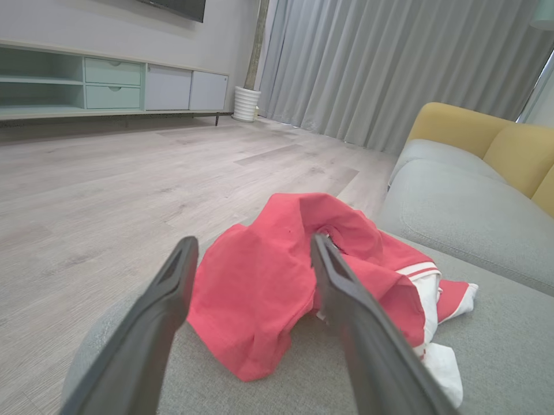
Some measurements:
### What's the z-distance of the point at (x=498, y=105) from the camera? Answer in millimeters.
That's 3148mm.

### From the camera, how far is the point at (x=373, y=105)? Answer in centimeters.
That's 359.7cm.

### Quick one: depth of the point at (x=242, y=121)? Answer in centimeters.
Maybe 345.2cm.

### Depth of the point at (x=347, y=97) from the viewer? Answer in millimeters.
Its depth is about 3692mm.

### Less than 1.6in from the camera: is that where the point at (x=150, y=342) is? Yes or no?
No

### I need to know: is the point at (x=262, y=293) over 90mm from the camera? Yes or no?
Yes

